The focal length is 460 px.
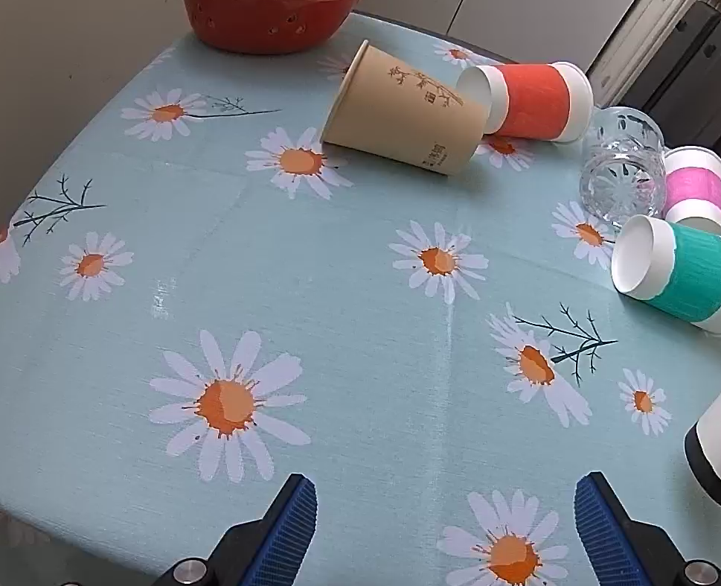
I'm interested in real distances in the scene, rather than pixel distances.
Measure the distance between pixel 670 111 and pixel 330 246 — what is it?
119.0 centimetres

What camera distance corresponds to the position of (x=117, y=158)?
24.6cm

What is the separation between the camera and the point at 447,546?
15.9 centimetres

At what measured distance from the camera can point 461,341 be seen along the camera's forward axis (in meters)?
0.220

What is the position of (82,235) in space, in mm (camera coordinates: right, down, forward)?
(-148, -35, 210)

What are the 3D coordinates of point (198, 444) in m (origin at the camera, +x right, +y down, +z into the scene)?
(-0.065, 0.056, 0.165)

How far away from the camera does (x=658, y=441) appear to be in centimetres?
20.8

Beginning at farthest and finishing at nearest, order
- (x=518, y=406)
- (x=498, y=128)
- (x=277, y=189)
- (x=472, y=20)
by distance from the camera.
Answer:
(x=472, y=20)
(x=498, y=128)
(x=277, y=189)
(x=518, y=406)

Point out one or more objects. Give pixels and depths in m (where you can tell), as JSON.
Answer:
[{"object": "clear glass", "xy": [621, 172]}, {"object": "light blue daisy cloth", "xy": [297, 283], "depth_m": 0.220}]

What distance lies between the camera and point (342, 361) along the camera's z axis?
0.656 ft

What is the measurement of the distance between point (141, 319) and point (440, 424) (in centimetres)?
14.2

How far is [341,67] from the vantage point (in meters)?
0.357

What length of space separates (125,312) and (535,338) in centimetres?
20.6

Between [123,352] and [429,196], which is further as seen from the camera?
[429,196]

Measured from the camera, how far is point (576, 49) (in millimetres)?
1326

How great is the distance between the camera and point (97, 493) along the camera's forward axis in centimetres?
14.4

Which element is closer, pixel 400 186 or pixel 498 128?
pixel 400 186

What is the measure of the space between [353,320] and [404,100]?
0.128m
